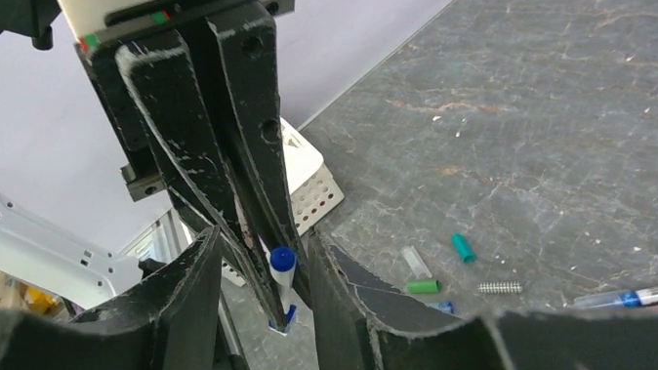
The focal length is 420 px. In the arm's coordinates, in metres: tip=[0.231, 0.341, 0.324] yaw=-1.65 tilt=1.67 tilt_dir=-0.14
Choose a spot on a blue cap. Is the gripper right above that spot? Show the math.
Blue cap: at (284, 261)
Where the gripper would land: (292, 261)
Offset right in the picture ≈ -0.003 m
Offset up in the picture ≈ 0.001 m
Picture right, in the arm's axes = (cos(yaw), sin(yaw)) = (cos(-1.65), sin(-1.65)) = (-0.079, -0.997)
Picture up, in the arm's axes = (-sin(yaw), cos(yaw)) = (0.997, -0.079)
Move = offset right · picture right + offset up · picture up = -0.003 · (-0.079, -0.997) + 0.001 · (0.997, -0.079) = (0.001, 0.003) m
New position = tip + move = (0.231, 0.341) + (0.001, 0.003) = (0.232, 0.344) m
Distance to move = √(0.001² + 0.003²) = 0.003 m
Lined up (within 0.02 m)? 0.003 < 0.02, so yes
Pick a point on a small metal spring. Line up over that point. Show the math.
Small metal spring: at (494, 287)
Where the gripper would land: (292, 261)
Offset right in the picture ≈ 0.058 m
Offset up in the picture ≈ 0.118 m (measured parallel to the ground, though from here the point appears below the landing spot)
Picture right, in the arm's axes = (cos(yaw), sin(yaw)) = (cos(-1.65), sin(-1.65)) = (-0.079, -0.997)
Picture up, in the arm's axes = (-sin(yaw), cos(yaw)) = (0.997, -0.079)
Move = offset right · picture right + offset up · picture up = 0.058 · (-0.079, -0.997) + 0.118 · (0.997, -0.079) = (0.113, -0.067) m
New position = tip + move = (0.231, 0.341) + (0.113, -0.067) = (0.344, 0.274) m
Distance to move = √(0.113² + (-0.067)²) = 0.131 m
Lined up to begin with (within 0.02 m)? 0.131 ≥ 0.02, so no
